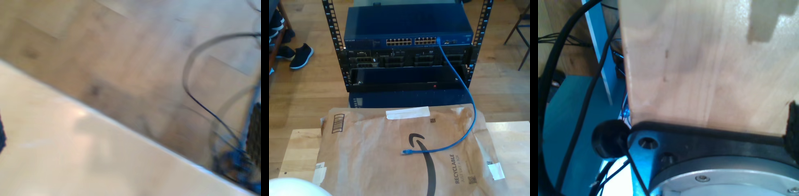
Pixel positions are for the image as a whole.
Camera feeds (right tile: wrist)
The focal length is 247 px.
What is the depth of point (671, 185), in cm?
15.5
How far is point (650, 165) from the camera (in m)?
0.17
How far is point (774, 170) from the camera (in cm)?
13.4
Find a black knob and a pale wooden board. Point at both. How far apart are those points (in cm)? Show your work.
Black knob: pixel (609, 138), depth ≈ 16.0 cm
Pale wooden board: pixel (701, 61), depth ≈ 11.2 cm
Gap across the image ≈ 6.8 cm
Depth gap = 16.0 - 11.2 = 4.8 cm
Total distance = sqrt(gap across the image^2 + depth gap^2) = sqrt(6.8^2 + 4.8^2) = 8.3 cm
